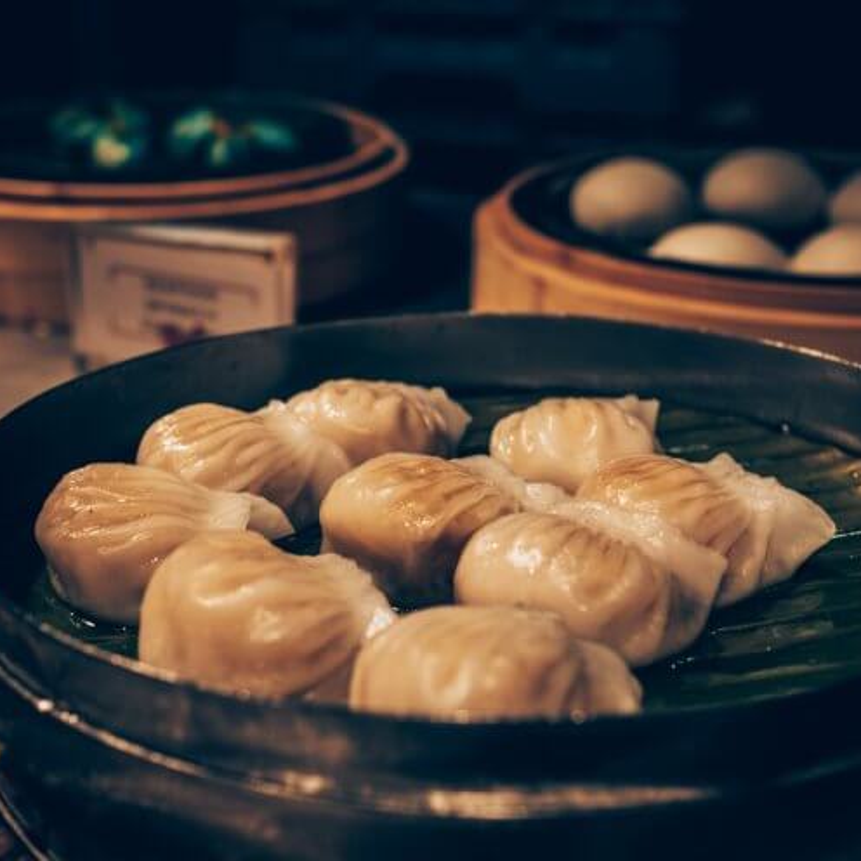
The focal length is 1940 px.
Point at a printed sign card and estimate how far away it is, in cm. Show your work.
Pixel: (176, 285)
Endpoints: (70, 299), (294, 271)
Span in the image = sqrt((294 - 70)**2 + (299 - 271)**2) = 226 px
Actual span ~ 11.2 cm
Distance from the camera = focal length * actual span / span in the image = 1940 * 11.2 / 226 = 96.1 cm
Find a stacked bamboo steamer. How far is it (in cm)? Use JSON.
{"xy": [42, 217], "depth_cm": 107.2}
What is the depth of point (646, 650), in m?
0.648
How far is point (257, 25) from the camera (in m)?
1.518
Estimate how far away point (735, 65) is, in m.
1.356
